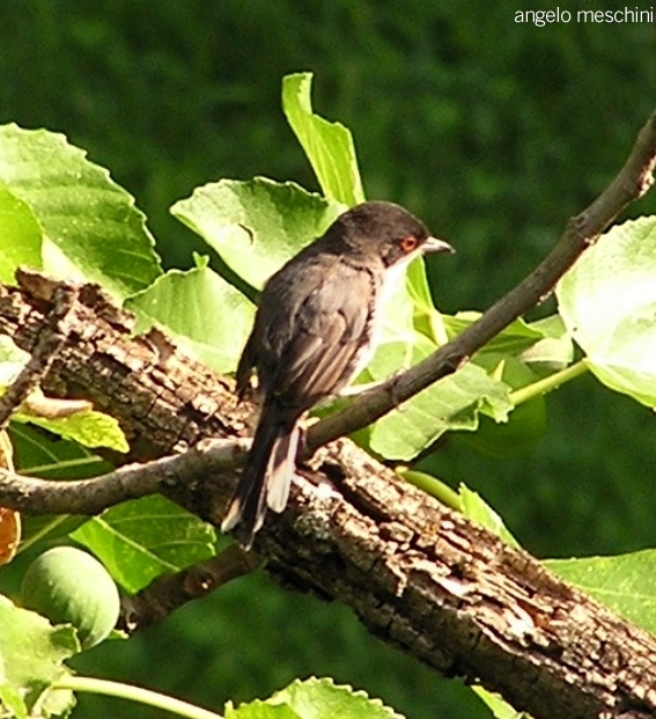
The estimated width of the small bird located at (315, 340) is 1.6 inches.
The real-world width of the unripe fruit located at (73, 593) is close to 1.3 inches.
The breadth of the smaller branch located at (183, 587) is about 0.4 inches.
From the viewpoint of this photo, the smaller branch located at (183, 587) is 36.5 inches away.
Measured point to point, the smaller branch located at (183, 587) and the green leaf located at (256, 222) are 5.0 inches apart.
